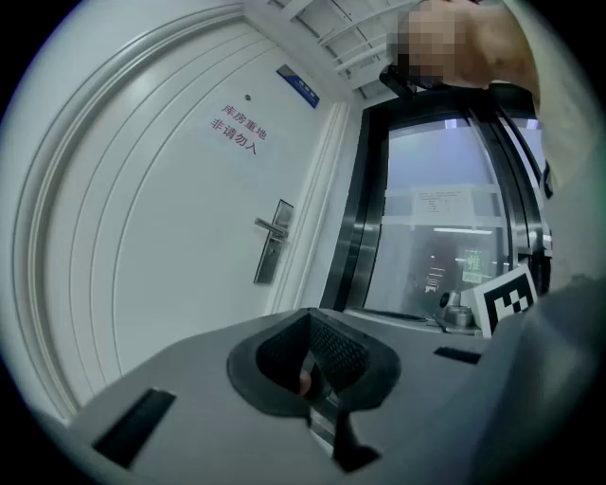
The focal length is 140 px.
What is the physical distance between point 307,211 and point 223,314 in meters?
0.52

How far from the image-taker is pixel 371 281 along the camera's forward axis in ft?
2.35

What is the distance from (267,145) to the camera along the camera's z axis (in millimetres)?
477

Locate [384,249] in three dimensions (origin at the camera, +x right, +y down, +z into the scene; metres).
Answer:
(0.439, 0.042, 0.716)

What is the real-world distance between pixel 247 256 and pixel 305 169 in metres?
0.46

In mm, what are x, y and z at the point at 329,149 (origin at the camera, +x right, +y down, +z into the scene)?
(133, -477, 654)

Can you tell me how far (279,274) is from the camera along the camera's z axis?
55.4 centimetres

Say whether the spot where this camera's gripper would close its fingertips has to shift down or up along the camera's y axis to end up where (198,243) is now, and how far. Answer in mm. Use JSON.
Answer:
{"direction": "up", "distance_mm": 47}

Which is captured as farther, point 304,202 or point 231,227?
point 304,202

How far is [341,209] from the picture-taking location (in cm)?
78.0

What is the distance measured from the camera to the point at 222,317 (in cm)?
42.6

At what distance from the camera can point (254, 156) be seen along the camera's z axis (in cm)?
45.1

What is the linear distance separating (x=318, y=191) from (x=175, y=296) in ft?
2.19

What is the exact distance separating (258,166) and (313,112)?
487 millimetres

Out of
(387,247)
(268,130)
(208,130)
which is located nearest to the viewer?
(208,130)

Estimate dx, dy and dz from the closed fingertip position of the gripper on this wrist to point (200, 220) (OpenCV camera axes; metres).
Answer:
(-0.316, -0.118, 0.258)

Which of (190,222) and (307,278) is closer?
(190,222)

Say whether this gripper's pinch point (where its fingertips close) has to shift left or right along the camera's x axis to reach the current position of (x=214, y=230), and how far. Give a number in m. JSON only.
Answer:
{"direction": "left", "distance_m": 0.285}

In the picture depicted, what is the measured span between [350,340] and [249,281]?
49.1 cm

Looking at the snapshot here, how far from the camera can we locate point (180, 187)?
316mm

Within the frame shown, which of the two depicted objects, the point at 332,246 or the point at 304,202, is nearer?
the point at 304,202

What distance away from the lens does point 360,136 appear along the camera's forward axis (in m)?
0.86

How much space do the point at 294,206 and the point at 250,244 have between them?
0.25 metres

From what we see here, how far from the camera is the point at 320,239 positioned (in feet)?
2.23

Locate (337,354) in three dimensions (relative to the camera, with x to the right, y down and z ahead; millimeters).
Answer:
(21, 70, 74)

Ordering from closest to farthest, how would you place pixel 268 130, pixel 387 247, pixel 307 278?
pixel 268 130, pixel 307 278, pixel 387 247

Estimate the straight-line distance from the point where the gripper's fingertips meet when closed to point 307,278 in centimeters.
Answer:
54.6
